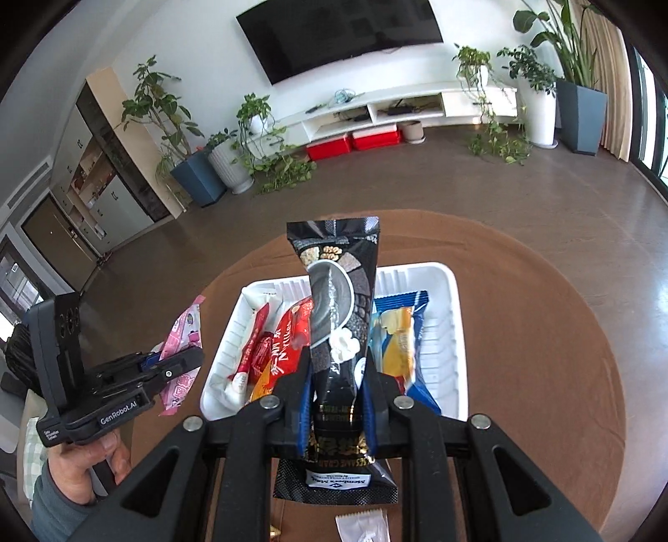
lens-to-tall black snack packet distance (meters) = 0.095
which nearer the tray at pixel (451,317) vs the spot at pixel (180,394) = spot at pixel (180,394)
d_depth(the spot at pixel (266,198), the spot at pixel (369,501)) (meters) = 1.594
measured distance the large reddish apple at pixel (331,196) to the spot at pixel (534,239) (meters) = not in the image
